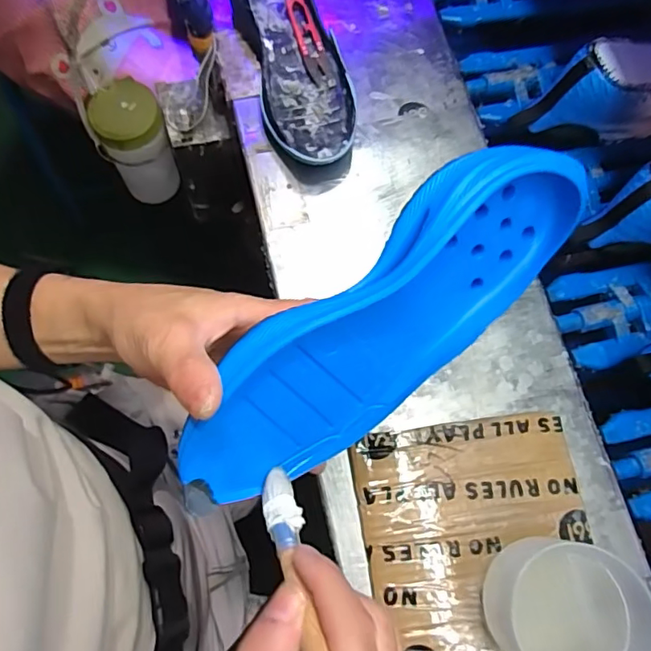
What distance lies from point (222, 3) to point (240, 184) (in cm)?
19.4

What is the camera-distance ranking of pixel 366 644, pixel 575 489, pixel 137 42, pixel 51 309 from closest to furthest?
pixel 366 644
pixel 51 309
pixel 575 489
pixel 137 42

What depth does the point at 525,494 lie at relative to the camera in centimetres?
42.0

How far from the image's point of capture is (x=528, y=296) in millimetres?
485

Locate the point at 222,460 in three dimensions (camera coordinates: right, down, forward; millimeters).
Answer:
(-56, 73, 289)

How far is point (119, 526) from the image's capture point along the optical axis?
0.35 m

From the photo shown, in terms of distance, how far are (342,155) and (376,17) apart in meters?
0.20

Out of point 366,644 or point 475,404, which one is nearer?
point 366,644

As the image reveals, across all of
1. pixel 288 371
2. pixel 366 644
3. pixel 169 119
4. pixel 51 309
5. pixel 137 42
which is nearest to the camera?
pixel 366 644

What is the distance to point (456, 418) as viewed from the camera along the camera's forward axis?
44.4cm

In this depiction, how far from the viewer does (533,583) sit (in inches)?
14.98

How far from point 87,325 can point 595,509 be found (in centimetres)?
40.9

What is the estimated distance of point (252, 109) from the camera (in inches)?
21.07

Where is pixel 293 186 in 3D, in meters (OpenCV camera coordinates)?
(-0.031, -0.135, 0.512)

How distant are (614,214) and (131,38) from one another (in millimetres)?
666

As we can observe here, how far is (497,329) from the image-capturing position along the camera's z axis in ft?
1.56

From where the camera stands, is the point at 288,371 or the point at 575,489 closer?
the point at 288,371

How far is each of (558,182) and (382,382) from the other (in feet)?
0.48

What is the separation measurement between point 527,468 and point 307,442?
0.21m

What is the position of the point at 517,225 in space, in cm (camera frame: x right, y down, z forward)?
(10.9, -5.7, 30.0)

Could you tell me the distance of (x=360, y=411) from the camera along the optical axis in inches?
12.72

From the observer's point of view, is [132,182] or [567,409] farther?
[132,182]

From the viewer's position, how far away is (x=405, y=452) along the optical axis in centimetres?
42.4
